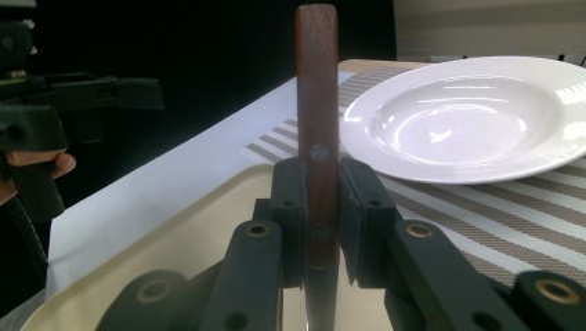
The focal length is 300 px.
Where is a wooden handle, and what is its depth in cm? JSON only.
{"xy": [315, 18], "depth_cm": 9.2}
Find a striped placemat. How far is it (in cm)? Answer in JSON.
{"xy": [513, 222], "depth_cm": 20.0}
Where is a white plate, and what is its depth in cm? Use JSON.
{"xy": [473, 120], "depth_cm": 29.2}
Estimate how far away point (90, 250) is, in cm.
33.4
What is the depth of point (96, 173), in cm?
71.8
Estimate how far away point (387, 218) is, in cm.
7.4
